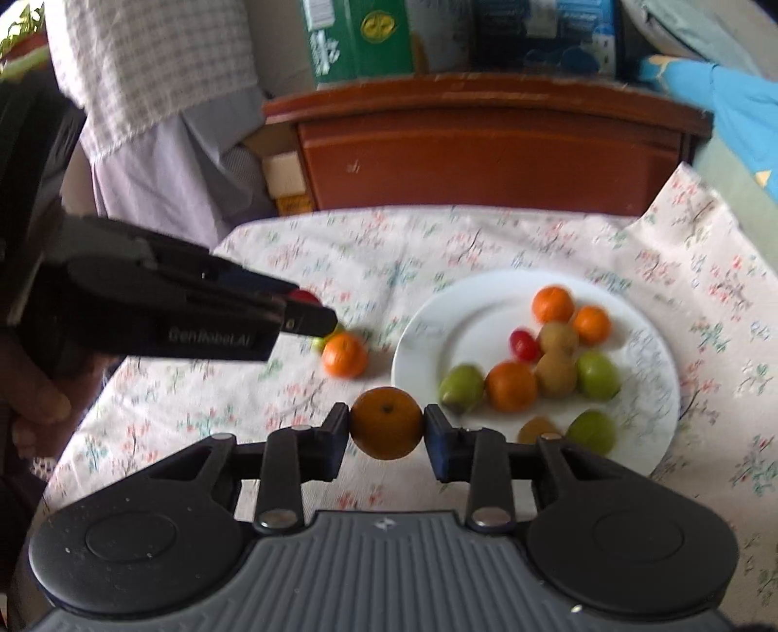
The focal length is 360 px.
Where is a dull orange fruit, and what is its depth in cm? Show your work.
Pixel: (387, 422)
Edges: (386, 386), (386, 460)
Span in pixels = 460 - 386 = 74 px
True span ~ 2.8 cm
Depth = focal length * true span / span in pixels = 360 * 2.8 / 74 = 13.6 cm
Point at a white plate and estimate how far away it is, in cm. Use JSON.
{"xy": [428, 331], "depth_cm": 26.3}
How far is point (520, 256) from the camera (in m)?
0.318
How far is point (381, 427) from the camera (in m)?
0.128
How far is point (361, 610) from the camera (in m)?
0.037
